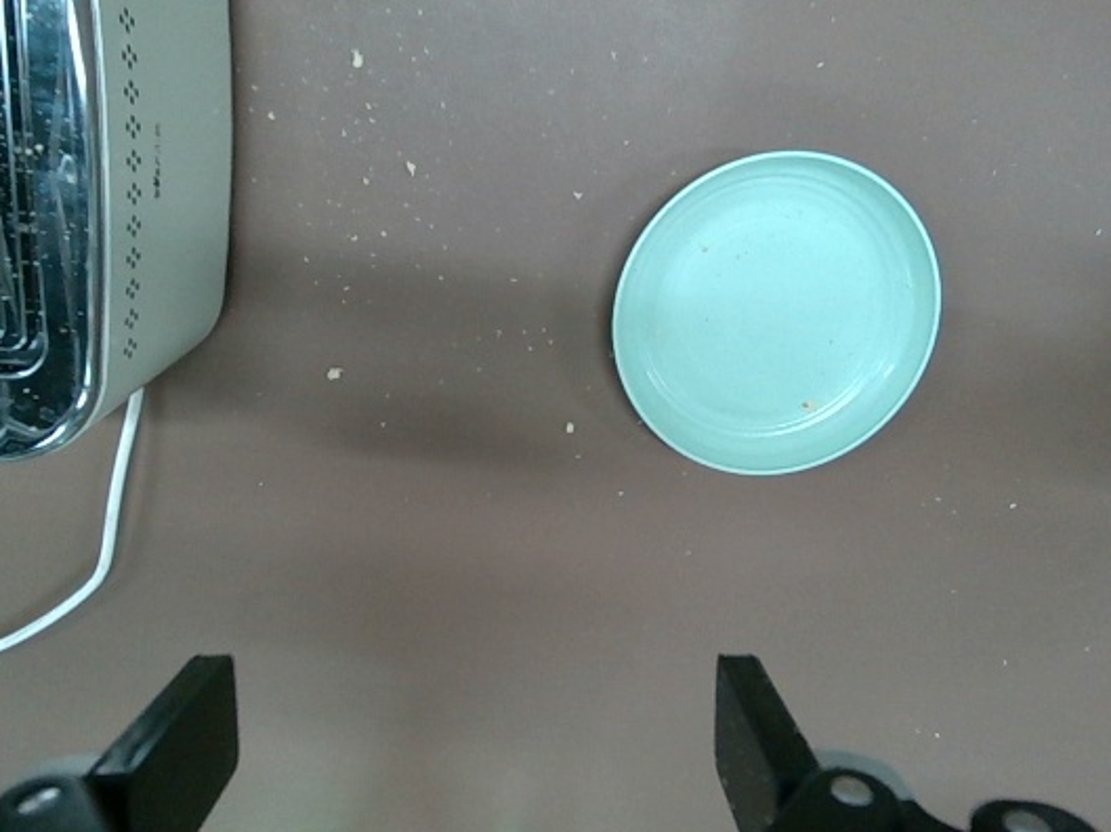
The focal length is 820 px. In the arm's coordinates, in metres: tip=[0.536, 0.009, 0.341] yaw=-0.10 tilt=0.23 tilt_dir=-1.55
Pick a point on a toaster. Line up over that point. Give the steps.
Toaster: pixel (45, 112)
Spot straight below the gripper: (494, 287)
Gap right in the picture: about -0.152 m
Gap up in the picture: about 0.109 m
Picture right, in the arm's axes = (cos(yaw), sin(yaw)) = (cos(-0.10), sin(-0.10)) = (0.995, -0.100)
Picture up, in the arm's axes = (-sin(yaw), cos(yaw)) = (0.100, 0.995)
Move = gap right * picture right + gap up * picture up = -0.152 * (0.995, -0.100) + 0.109 * (0.100, 0.995) = (-0.140, 0.124) m
Target = tip + move = (0.536, 0.009) + (-0.140, 0.124) = (0.396, 0.133) m
Length of the move = sqrt((-0.140)^2 + 0.124^2) = 0.187 m
Lined up already (within 0.02 m)? 0.187 >= 0.02, so no
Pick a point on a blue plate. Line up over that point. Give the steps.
Blue plate: pixel (782, 297)
Spot straight below the gripper: (494, 287)
Gap right in the picture: about 0.176 m
Gap up in the picture: about -0.010 m
Picture right, in the arm's axes = (cos(yaw), sin(yaw)) = (cos(-0.10), sin(-0.10)) = (0.995, -0.100)
Picture up, in the arm's axes = (-sin(yaw), cos(yaw)) = (0.100, 0.995)
Move = gap right * picture right + gap up * picture up = 0.176 * (0.995, -0.100) + (-0.010) * (0.100, 0.995) = (0.174, -0.028) m
Target = tip + move = (0.536, 0.009) + (0.174, -0.028) = (0.710, -0.019) m
Length of the move = sqrt(0.174^2 + (-0.028)^2) = 0.176 m
Lined up already (within 0.02 m)? 0.176 >= 0.02, so no
